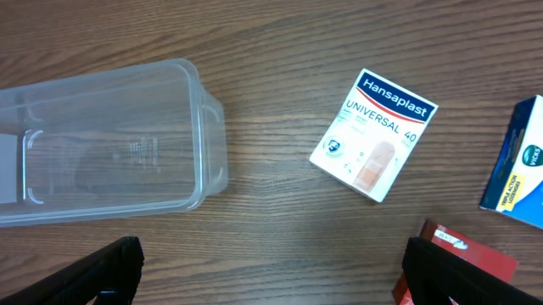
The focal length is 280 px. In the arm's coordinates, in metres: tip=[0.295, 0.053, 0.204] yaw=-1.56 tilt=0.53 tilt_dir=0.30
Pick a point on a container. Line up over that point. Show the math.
Container: at (114, 138)
Spot straight below the gripper: (302, 198)
Offset right in the picture: about -0.244 m
Offset up in the picture: about 0.072 m
Picture right, in the arm's axes = (cos(yaw), sin(yaw)) = (cos(-1.56), sin(-1.56)) = (0.011, -1.000)
Picture up, in the arm's axes = (-sin(yaw), cos(yaw)) = (1.000, 0.011)
Move = offset right * picture right + offset up * picture up = -0.244 * (0.011, -1.000) + 0.072 * (1.000, 0.011) = (0.069, 0.245) m
Target = tip + move = (0.295, 0.053) + (0.069, 0.245) = (0.364, 0.298) m
Distance to move = sqrt(0.069^2 + 0.245^2) = 0.255 m
Lined up before the move (within 0.02 m)? 0.255 >= 0.02, so no
